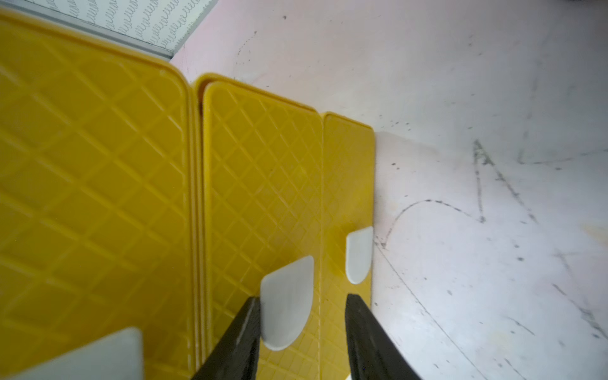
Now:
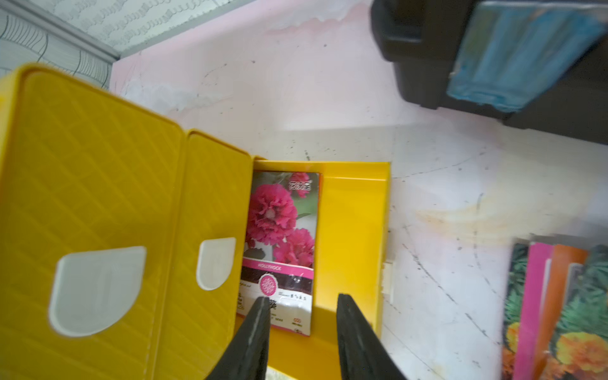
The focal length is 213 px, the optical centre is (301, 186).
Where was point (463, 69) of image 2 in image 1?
out of view
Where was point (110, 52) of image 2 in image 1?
[165, 52]
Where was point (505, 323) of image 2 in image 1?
out of view
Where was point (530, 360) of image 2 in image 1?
out of view
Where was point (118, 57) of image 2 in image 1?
[171, 56]
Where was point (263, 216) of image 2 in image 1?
hidden
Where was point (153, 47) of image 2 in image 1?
[192, 36]
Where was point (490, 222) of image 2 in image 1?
out of view
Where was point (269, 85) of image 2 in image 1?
[306, 43]
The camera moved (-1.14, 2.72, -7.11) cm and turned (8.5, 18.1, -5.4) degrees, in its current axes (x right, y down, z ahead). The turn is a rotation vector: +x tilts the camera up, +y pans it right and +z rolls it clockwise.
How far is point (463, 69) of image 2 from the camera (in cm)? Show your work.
Same point in image 1: out of view, so can't triangulate
Depth by eye ≈ 12.7 cm
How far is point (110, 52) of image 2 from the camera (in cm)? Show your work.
Same point in image 1: (165, 52)
Lens distortion: small, but non-square pixels can throw off triangulation
Depth by eye ≈ 56.2 cm
